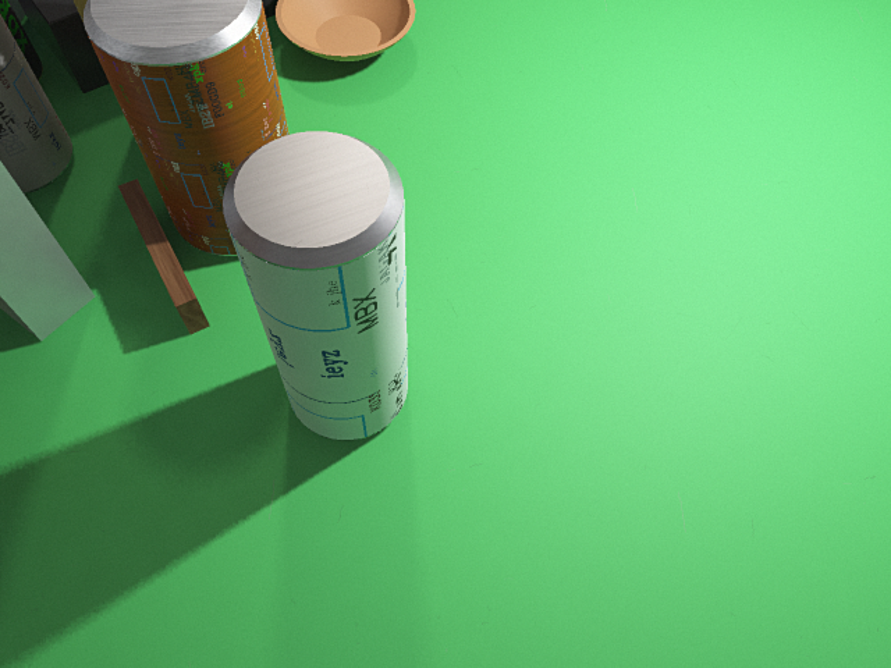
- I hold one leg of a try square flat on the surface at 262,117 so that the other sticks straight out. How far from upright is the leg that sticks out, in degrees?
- 90°
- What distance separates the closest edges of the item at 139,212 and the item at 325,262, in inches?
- 1.9 in
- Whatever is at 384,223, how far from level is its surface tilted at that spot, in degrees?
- 46°
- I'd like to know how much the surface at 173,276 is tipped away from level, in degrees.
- 0°
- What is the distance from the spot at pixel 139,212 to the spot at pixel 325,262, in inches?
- 7.3 in
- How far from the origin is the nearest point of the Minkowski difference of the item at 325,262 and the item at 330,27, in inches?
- 6.9 in
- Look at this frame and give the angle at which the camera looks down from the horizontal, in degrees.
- 59°
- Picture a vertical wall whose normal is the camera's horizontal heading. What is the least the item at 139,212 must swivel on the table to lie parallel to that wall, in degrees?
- 59°
